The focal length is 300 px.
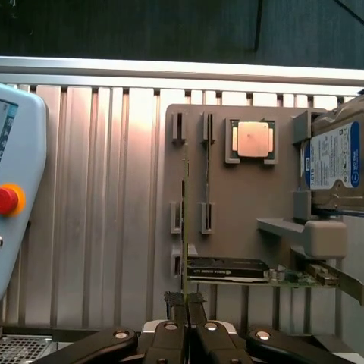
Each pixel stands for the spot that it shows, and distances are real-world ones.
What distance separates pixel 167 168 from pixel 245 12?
1205mm

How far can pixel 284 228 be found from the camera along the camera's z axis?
0.292 meters

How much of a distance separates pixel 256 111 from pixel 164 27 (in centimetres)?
106.3

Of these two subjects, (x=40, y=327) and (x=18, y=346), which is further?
(x=40, y=327)

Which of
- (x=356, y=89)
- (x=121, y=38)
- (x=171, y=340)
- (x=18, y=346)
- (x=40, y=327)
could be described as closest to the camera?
(x=171, y=340)

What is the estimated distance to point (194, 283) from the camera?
372 mm

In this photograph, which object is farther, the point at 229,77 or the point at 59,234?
the point at 229,77

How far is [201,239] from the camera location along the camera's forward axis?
36.7cm

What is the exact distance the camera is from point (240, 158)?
369 mm

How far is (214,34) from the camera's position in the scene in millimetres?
1282

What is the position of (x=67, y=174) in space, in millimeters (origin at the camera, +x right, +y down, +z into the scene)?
(-145, -10, 371)

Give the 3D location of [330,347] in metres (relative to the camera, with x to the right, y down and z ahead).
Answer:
(0.165, 0.185, 0.333)

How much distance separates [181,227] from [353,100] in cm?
21.5

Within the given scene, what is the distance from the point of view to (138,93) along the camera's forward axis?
38.3 centimetres

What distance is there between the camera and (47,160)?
14.59 inches

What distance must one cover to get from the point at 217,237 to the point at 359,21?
1455 millimetres

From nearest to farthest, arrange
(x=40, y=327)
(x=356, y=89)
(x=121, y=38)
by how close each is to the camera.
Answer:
(x=40, y=327) < (x=356, y=89) < (x=121, y=38)

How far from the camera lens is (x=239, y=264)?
0.315 m

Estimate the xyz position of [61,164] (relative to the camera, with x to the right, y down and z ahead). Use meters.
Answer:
(-0.152, -0.022, 0.372)

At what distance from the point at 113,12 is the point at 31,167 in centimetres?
116.9

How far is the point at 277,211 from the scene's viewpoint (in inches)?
14.82

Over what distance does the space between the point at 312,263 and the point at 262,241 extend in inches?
2.39
